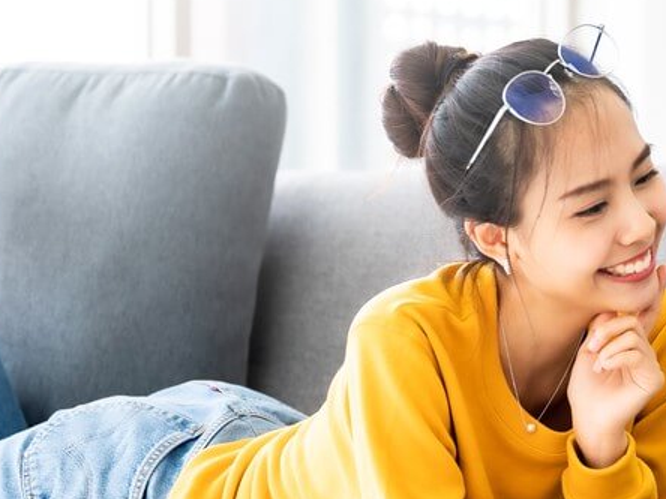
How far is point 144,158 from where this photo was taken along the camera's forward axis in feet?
7.30

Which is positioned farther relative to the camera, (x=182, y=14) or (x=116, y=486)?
(x=182, y=14)

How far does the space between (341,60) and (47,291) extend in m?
1.78

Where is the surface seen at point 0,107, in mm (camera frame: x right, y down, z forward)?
(-491, -211, 2332)

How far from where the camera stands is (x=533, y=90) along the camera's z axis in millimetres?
1374

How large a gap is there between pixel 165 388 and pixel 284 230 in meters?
0.34

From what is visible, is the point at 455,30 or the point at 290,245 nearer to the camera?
the point at 290,245

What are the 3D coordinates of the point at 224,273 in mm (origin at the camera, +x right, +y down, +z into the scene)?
(-153, 34, 2191)

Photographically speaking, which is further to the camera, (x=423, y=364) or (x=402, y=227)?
(x=402, y=227)

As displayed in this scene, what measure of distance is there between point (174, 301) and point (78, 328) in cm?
14

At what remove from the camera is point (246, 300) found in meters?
2.21

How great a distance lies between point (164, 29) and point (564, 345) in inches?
81.6

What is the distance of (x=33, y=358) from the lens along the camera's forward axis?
7.26ft

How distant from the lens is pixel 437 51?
57.9 inches

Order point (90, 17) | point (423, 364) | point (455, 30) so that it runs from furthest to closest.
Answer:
point (455, 30), point (90, 17), point (423, 364)

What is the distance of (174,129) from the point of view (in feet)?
7.32

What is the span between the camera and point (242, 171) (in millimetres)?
2227

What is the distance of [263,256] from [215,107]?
0.79 ft

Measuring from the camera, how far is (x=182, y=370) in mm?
2177

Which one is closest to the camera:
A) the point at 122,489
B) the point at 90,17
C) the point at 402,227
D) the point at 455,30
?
the point at 122,489

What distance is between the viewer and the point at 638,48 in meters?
4.29

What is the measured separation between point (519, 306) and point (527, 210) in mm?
124

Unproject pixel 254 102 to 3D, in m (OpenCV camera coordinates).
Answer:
(-0.11, -0.21, 2.26)
